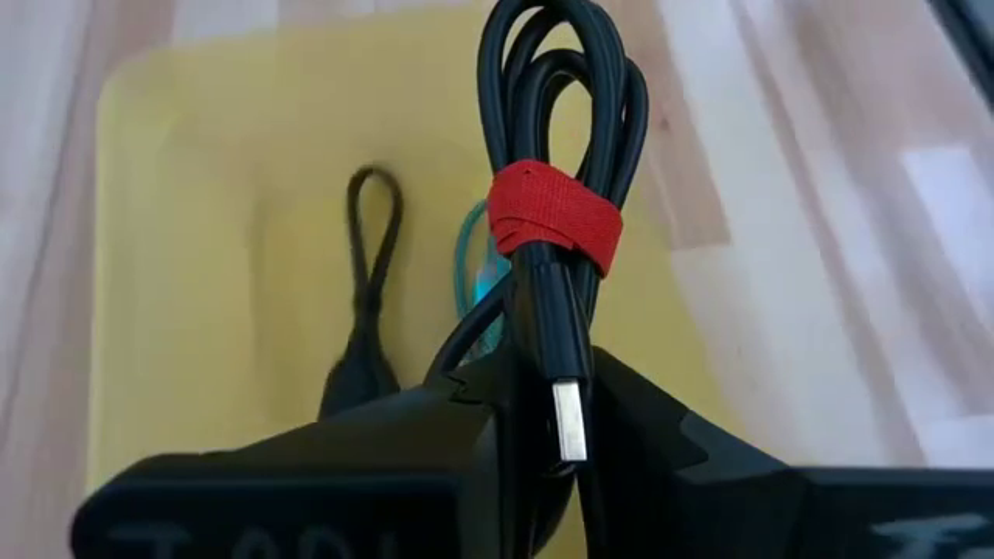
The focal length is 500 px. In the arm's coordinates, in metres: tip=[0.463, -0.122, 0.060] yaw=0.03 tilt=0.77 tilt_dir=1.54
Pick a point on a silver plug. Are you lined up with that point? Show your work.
Silver plug: at (567, 423)
Where the gripper would land if it went straight down: (548, 371)
Offset right in the image ≈ 0.000 m
Offset up in the image ≈ -0.015 m
Image right, in the arm's axes = (cos(yaw), sin(yaw)) = (cos(0.03), sin(0.03)) = (1.000, 0.030)
Image up, in the arm's axes = (-sin(yaw), cos(yaw)) = (-0.030, 1.000)
Move = offset right × image right + offset up × image up = 0.000 × (1.000, 0.030) + (-0.015) × (-0.030, 1.000) = (0.000, -0.015) m
New position = tip + move = (0.463, -0.122) + (0.000, -0.015) = (0.463, -0.137) m
Distance to move = √(0.000² + (-0.015)²) = 0.015 m
Lined up (within 0.02 m)? 0.015 < 0.02, so yes
